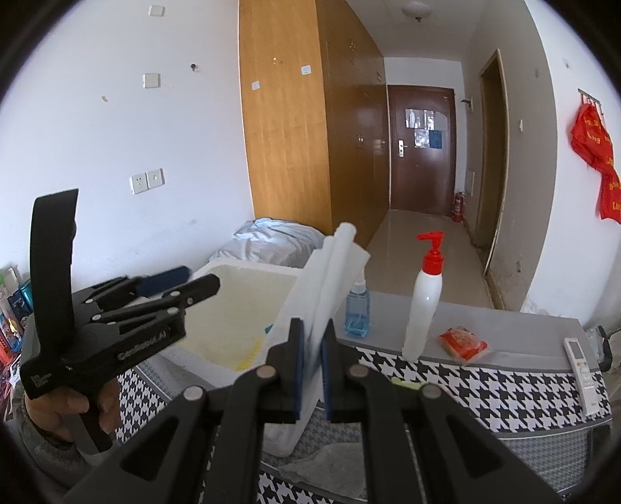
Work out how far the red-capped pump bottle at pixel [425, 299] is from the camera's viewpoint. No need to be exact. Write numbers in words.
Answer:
twenty-eight centimetres
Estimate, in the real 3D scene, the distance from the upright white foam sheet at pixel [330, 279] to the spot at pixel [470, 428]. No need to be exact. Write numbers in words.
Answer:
nine centimetres
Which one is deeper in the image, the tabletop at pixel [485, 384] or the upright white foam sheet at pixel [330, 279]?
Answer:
the tabletop
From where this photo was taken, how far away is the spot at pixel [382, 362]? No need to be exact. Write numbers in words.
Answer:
thirty-three centimetres
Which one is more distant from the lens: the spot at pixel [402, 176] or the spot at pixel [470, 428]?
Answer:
the spot at pixel [402, 176]
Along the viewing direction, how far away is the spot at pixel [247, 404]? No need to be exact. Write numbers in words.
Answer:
six centimetres
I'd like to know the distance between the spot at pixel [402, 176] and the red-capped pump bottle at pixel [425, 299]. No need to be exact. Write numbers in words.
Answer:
three hundred fifty-four centimetres
